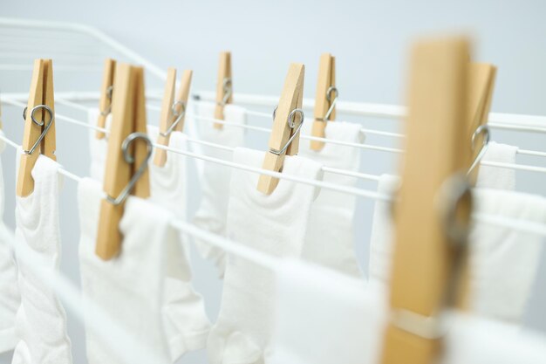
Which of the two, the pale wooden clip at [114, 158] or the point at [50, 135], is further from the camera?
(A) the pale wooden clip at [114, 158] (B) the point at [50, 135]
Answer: B
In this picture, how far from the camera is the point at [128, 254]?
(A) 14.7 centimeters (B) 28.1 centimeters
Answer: B
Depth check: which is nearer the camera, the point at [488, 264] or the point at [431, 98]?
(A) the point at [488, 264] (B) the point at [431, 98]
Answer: B
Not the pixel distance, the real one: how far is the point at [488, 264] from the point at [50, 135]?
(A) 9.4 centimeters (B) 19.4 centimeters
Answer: B
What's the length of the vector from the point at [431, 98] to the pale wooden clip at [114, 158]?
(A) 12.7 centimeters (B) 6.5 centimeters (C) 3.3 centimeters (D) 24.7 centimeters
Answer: A
